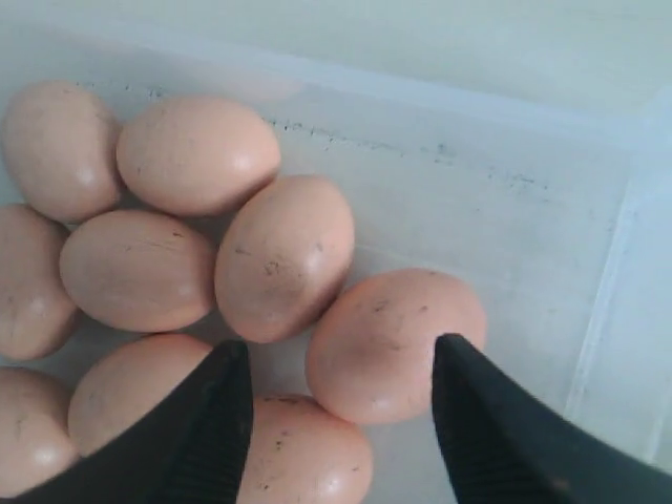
Does pixel (584, 226) fall at a range of less than 0.3 metres from the camera? Return a boolean.
true
Quick one: how much further out is pixel (277, 50) than pixel (442, 401)?
about 0.099 metres
Need the farther of pixel (238, 229) and pixel (44, 240) from the camera.
pixel (44, 240)
Say the depth of pixel (522, 234).
about 0.185 metres
What depth would a depth sensor at the camera report for pixel (492, 354)?
about 0.185 metres
How far does pixel (492, 354) sit from pixel (277, 50)?
about 0.142 metres
How far is pixel (238, 229) to pixel (442, 401)?
about 0.080 metres
